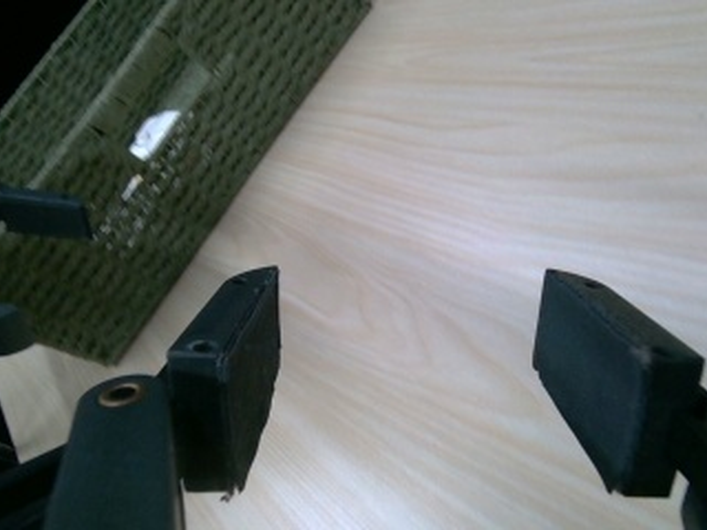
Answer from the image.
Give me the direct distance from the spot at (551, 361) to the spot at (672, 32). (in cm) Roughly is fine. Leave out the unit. 23
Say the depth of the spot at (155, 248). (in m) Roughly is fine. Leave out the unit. 0.37
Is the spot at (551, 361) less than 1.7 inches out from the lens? no
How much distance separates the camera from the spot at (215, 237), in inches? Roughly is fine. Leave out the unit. 15
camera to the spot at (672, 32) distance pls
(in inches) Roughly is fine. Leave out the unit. 9
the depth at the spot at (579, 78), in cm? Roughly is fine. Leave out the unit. 25
